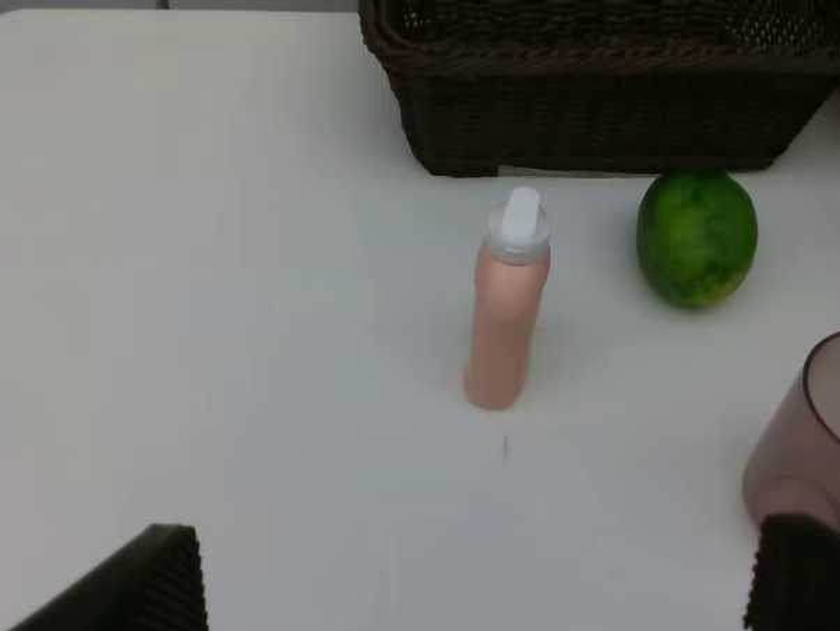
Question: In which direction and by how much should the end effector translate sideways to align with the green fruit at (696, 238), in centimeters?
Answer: right: 12.5 centimeters

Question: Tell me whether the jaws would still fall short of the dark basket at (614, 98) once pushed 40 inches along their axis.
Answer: no

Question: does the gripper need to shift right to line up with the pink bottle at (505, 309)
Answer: yes

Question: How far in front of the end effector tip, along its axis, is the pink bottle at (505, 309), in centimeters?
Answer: 24.2 centimeters

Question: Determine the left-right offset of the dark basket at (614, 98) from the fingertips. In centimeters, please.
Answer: right: 8.9 centimeters

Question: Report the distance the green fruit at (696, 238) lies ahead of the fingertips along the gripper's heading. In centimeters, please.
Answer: 32.5 centimeters

